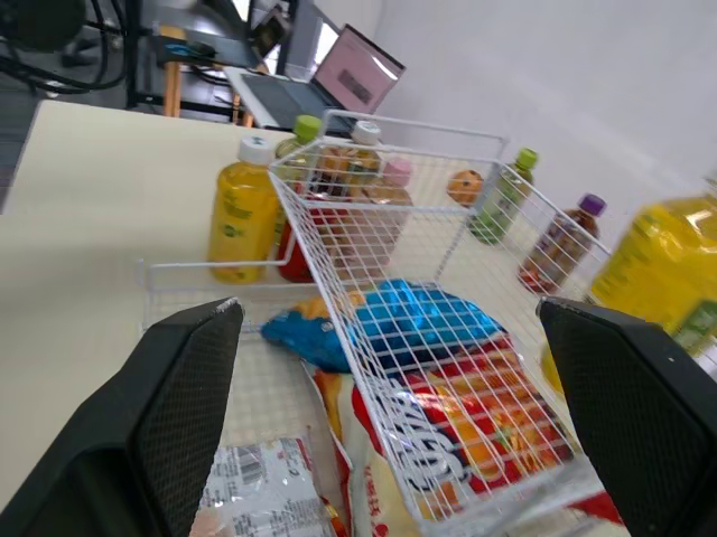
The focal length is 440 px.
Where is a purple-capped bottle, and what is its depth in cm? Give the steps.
Position in the image: (546, 276)
Edges: (530, 290), (598, 197)
Apparent span = √((598 - 530)² + (290 - 197)²) = 115 px
Actual span ≈ 15.2 cm
Depth = focal length · actual span / apparent span = 440 · 15.2 / 115 = 58.2 cm
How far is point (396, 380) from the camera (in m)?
0.316
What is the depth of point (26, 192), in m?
0.477
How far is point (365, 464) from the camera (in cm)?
28.4
